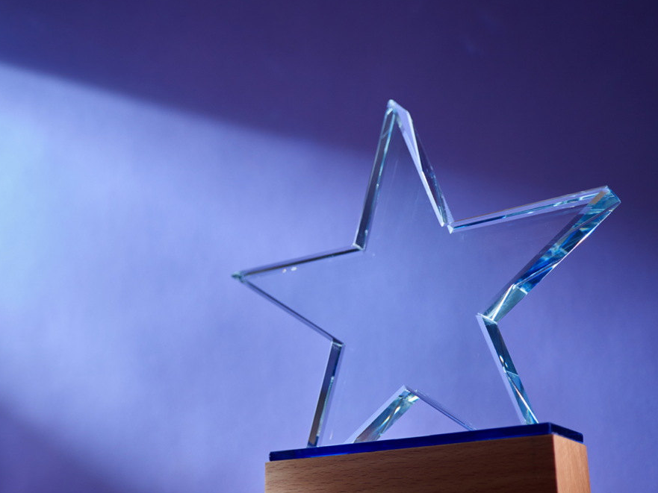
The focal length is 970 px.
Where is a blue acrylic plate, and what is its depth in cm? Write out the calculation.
Location: (429, 441)
Edges: (270, 454), (580, 434)
Size in pixels = sqrt((580 - 270)^2 + (454 - 434)^2) = 311 px
Real size: about 13.4 cm
Distance = focal length * real size / size in pixels = 970 * 13.4 / 311 = 41.8 cm
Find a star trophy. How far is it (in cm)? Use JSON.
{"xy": [426, 367], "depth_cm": 46.6}
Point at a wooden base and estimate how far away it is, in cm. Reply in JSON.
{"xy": [432, 491], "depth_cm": 40.3}
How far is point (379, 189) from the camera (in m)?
0.50
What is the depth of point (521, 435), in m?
0.40
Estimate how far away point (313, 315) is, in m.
0.50
